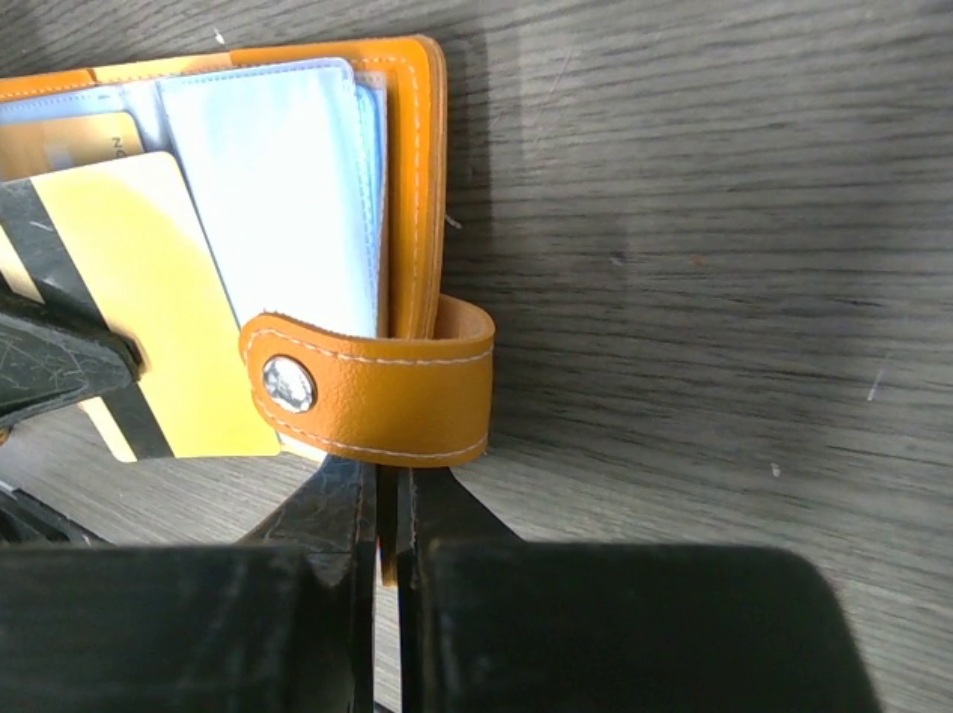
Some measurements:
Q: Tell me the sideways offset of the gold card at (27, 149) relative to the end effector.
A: Looks like 3.5 in left.
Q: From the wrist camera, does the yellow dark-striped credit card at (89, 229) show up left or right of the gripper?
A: I'd say left.
